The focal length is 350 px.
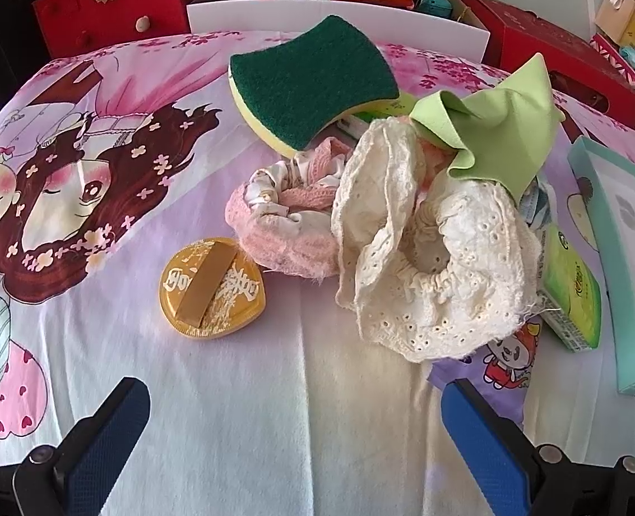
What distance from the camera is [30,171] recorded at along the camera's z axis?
21.5 cm

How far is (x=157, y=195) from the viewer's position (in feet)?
0.677

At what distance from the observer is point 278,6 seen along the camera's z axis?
1.188 feet

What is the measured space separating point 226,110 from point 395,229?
0.198 m

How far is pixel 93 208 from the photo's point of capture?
20.1 cm

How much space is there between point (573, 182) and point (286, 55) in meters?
0.269

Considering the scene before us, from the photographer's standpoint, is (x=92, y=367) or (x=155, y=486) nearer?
(x=155, y=486)

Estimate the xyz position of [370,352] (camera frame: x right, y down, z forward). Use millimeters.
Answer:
(26, 45, 162)

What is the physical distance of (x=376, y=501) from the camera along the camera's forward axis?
0.406ft

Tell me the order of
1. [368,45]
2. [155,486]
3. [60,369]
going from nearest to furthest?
[155,486], [60,369], [368,45]

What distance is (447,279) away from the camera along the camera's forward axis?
138mm

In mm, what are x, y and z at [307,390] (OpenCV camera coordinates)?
(-4, 60, 150)

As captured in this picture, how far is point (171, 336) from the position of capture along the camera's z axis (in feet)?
0.520

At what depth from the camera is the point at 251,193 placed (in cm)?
17.5

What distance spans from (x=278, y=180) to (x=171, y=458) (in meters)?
0.151

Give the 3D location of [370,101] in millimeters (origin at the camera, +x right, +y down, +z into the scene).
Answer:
(35, -100, 203)

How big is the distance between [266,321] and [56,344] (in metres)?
0.125

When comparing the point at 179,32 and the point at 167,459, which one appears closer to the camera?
the point at 167,459

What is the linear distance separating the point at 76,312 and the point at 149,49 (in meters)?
0.355

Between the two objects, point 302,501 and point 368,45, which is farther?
point 368,45

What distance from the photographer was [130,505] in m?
0.112

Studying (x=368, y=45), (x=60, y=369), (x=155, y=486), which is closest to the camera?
(x=155, y=486)

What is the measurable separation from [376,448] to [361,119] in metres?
0.205
